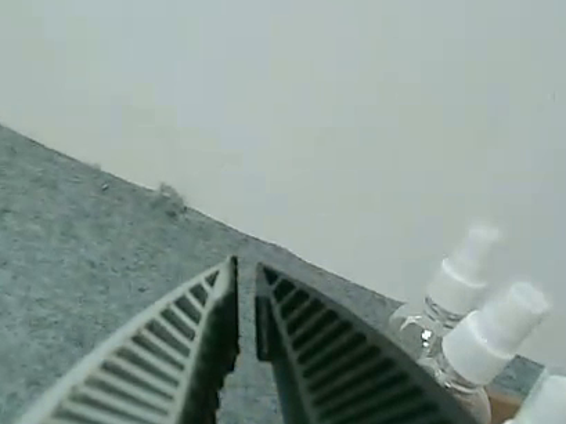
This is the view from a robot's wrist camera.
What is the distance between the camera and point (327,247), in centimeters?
about 51.2 cm
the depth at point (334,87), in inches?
about 18.1 in
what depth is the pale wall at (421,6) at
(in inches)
about 16.6 in
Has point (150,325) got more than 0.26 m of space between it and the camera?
no
